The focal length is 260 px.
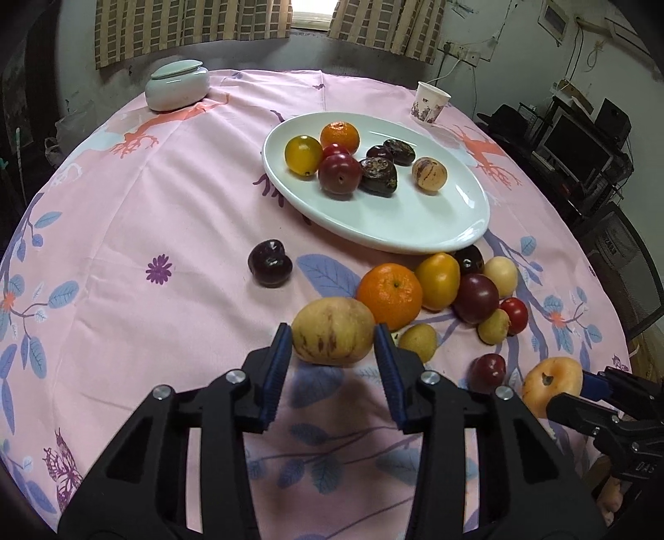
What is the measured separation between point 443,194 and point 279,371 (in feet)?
0.897

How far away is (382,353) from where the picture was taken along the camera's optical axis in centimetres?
9.9

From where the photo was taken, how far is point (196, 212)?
0.680ft

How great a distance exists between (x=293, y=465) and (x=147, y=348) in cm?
11.8

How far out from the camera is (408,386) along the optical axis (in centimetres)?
7.4

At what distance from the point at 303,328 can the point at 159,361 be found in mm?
103

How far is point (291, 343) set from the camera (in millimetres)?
114

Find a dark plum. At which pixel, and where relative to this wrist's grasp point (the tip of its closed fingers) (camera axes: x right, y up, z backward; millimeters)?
(270, 263), offset (-41, 35, -38)

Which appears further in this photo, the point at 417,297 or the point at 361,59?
the point at 361,59

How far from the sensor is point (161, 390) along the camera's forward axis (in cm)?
6.4

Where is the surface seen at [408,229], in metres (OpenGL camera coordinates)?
(0.072, 0.031, -0.230)

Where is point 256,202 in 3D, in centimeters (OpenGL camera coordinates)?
(-7.0, 5.6, -22.6)

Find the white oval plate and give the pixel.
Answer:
(436, 223)

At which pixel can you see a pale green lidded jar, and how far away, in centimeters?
(178,84), 31.5 centimeters

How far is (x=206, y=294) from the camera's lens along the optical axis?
16.4 centimetres

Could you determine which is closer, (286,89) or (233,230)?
(233,230)

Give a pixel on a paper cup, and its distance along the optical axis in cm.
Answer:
[431,102], 39.8 cm

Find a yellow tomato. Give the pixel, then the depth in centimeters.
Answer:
(438, 280), 16.8 centimeters

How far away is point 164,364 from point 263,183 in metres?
0.190

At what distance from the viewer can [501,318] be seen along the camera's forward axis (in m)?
0.165

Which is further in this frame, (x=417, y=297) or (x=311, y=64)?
(x=311, y=64)

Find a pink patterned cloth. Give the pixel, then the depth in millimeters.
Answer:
[124,249], 168 millimeters

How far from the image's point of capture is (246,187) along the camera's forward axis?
237 millimetres
